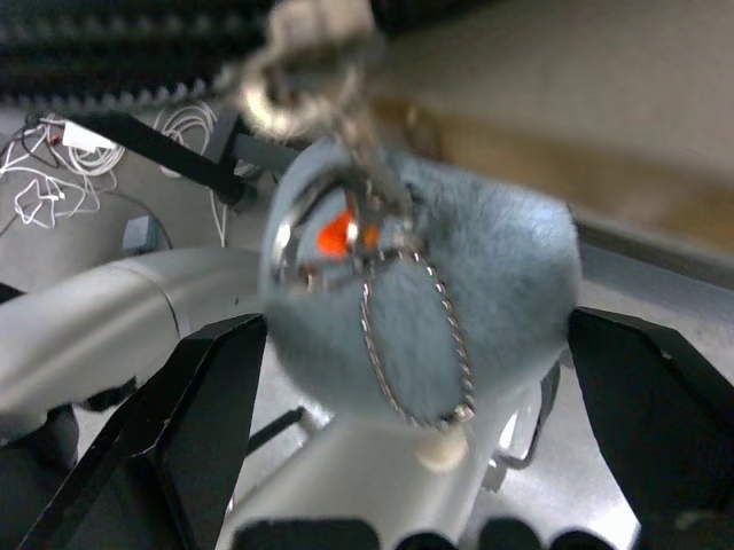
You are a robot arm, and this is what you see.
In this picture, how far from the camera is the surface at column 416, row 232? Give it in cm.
8.7 cm
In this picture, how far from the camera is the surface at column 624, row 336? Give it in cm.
8.3 cm
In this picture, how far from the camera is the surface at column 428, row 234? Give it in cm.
8.7 cm
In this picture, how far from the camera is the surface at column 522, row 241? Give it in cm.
9.0 cm
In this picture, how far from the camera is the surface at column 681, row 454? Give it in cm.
6.8 cm
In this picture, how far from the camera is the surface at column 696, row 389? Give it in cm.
6.7 cm
